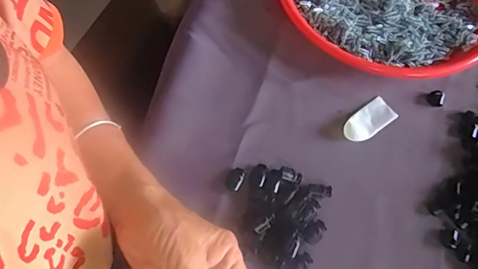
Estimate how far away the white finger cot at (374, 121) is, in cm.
40.2
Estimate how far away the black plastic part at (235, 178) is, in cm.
37.1
